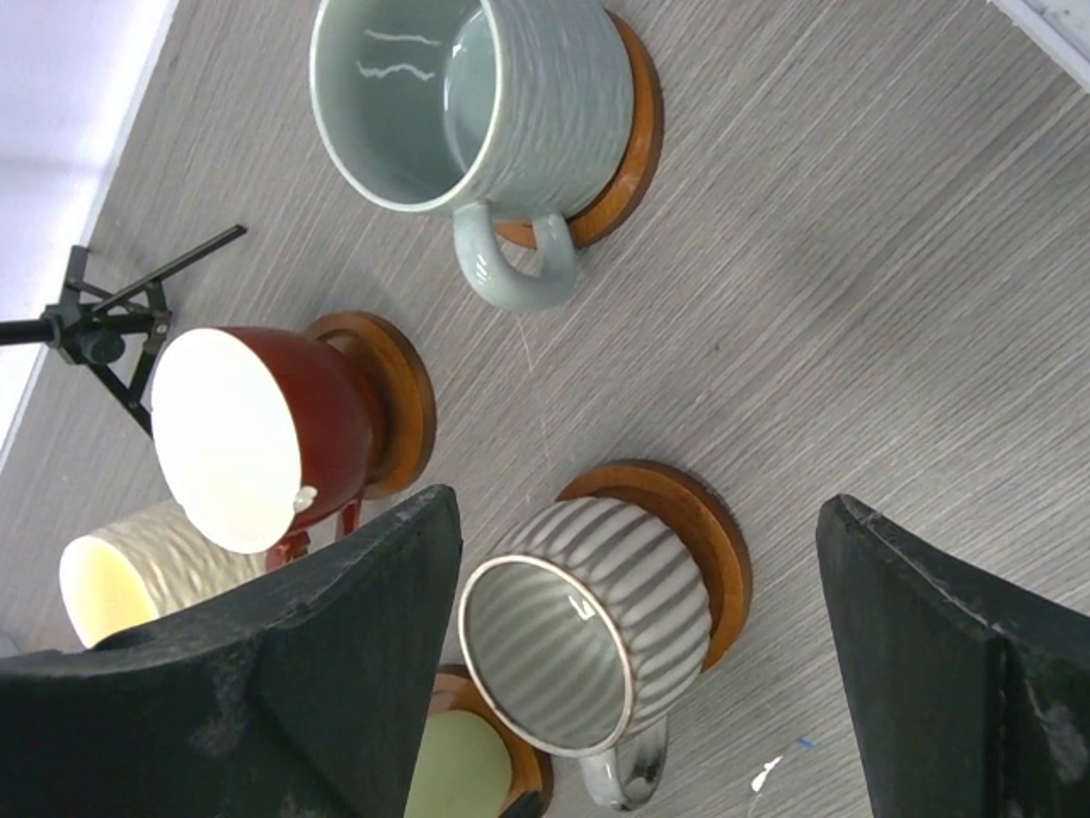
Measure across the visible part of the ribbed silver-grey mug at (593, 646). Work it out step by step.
Physical size ≈ 10.4 cm
Edge pixels: (520, 733), (681, 544)
Size in the image = √((681 − 520)² + (733 − 544)²) = 248 px
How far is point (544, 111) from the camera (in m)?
0.260
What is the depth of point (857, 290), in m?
0.293
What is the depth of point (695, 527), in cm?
33.1
